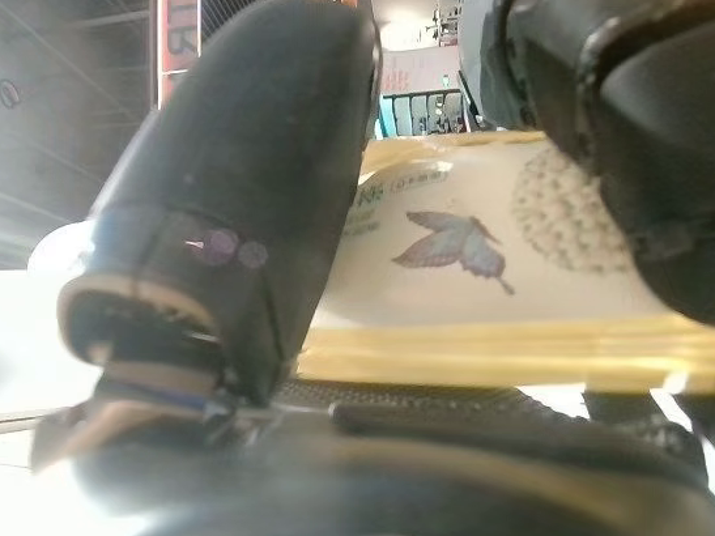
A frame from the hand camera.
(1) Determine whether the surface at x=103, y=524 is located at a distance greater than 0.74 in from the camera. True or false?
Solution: True
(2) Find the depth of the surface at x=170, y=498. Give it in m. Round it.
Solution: 0.05
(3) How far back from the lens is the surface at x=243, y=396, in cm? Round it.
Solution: 6
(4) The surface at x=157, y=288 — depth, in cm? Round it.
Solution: 5
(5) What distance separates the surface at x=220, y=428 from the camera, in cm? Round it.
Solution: 5
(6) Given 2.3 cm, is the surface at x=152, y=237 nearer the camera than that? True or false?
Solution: False
